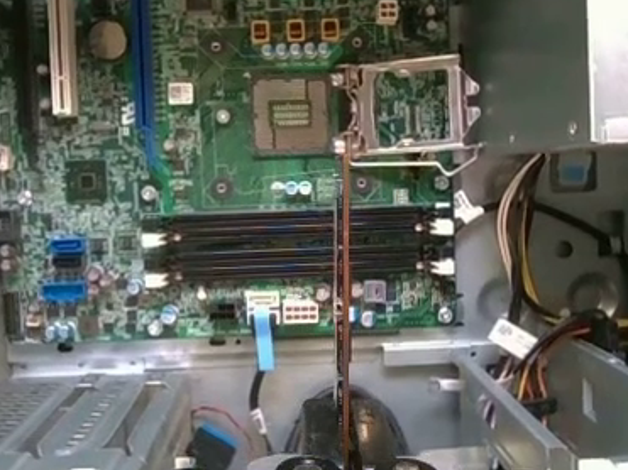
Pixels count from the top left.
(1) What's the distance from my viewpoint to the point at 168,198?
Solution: Around 355 millimeters
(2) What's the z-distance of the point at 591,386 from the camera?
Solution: Around 313 millimeters
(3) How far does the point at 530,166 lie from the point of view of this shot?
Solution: Around 353 millimeters
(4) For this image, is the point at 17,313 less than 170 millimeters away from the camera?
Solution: No
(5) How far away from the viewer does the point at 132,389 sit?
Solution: Around 337 millimeters
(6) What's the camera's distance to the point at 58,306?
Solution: Around 356 millimeters
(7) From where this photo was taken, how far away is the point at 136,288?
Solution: Around 351 millimeters
